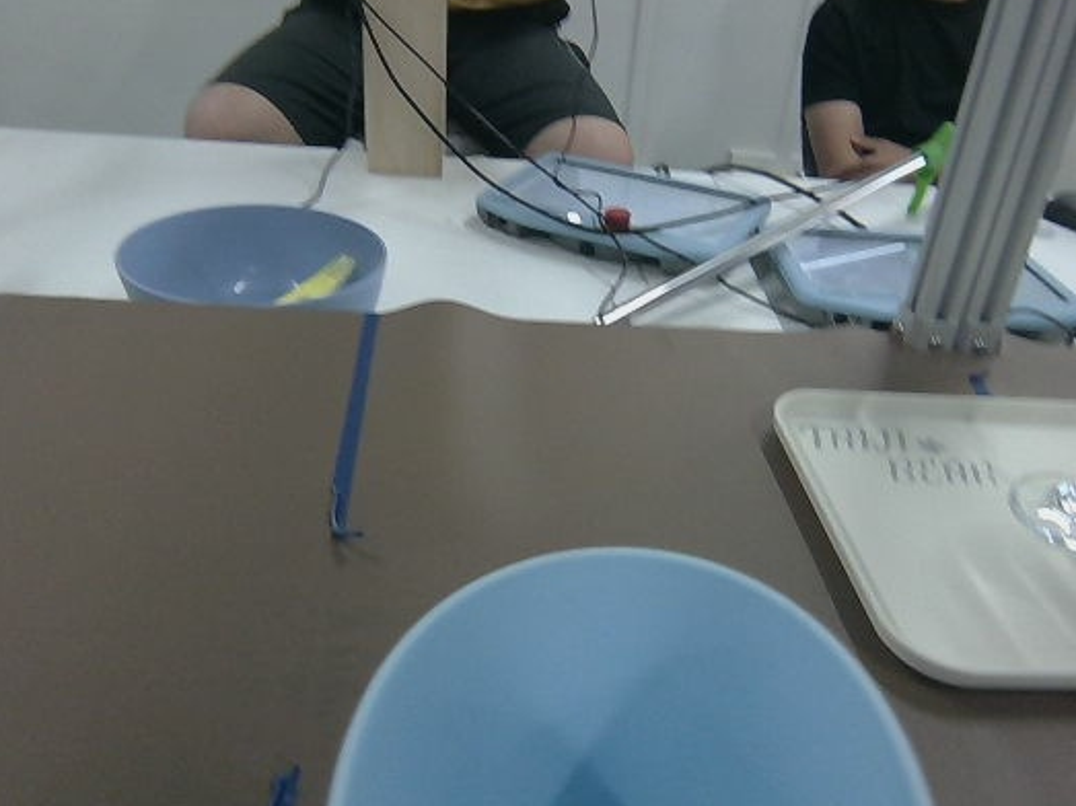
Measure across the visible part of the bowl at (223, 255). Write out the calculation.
Physical span ≈ 19.5 cm
Edge pixels: (118, 250), (385, 261)
Span in pixels = √((385 - 118)² + (261 - 250)²) = 267 px
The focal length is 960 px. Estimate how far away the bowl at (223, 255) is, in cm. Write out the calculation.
Depth = focal length × physical span / span in pixels = 960 × 19.5 / 267 = 70.1 cm
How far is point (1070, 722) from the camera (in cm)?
38.4
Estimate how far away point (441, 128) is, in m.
1.16
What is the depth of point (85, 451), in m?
0.48
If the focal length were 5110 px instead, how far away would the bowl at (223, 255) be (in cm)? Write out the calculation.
Depth = focal length × physical span / span in pixels = 5110 × 19.5 / 267 = 373.2 cm
